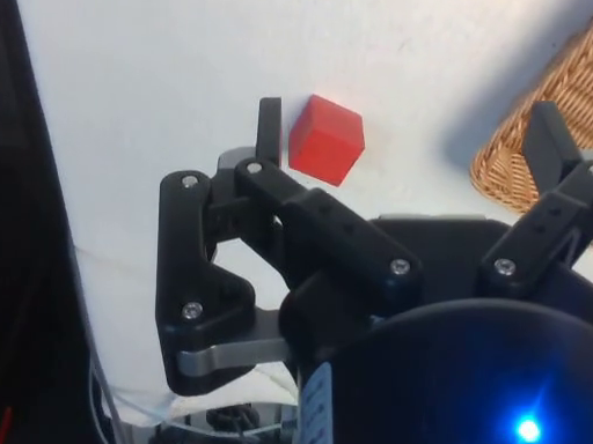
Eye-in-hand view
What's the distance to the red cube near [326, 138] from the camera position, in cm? 58.1 centimeters.
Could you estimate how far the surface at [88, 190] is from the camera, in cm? I'd say 68.9 centimeters.
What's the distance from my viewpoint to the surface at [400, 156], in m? It's about 0.655 meters away.
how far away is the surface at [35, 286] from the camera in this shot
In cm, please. It's about 133.2 centimeters away.
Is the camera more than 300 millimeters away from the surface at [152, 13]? yes
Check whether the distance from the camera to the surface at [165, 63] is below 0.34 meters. no
